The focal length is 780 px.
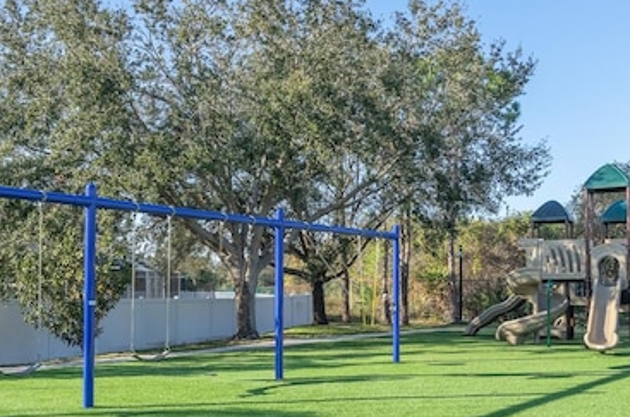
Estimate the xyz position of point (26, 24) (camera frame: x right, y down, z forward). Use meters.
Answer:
(-6.88, -4.36, 18.63)

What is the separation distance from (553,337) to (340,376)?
10.3m

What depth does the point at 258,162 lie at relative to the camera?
18.6 metres

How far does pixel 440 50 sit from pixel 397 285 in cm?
920

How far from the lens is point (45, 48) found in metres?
18.4

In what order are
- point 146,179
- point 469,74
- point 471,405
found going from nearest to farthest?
1. point 471,405
2. point 146,179
3. point 469,74

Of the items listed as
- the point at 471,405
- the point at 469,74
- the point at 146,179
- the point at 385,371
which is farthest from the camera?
the point at 469,74

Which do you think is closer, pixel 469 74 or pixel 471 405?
pixel 471 405

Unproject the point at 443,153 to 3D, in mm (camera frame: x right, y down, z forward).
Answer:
(3265, -1381, 20063)

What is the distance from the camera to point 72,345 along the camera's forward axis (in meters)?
15.5

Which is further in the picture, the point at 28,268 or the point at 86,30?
the point at 86,30

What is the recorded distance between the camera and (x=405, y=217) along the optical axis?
22650 mm

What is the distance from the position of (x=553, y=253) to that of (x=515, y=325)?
340 cm

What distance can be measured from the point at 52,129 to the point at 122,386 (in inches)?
384

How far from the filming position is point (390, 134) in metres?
17.9

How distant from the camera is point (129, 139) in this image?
1737 centimetres

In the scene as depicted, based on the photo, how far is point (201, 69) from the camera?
18.1 meters

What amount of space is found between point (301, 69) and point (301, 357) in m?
6.38

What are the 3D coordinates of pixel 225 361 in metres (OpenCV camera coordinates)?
(-1.62, 2.76, 13.86)

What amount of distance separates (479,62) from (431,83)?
145cm

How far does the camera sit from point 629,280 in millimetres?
18837

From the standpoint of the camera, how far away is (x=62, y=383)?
408 inches

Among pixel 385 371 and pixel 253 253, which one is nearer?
pixel 385 371
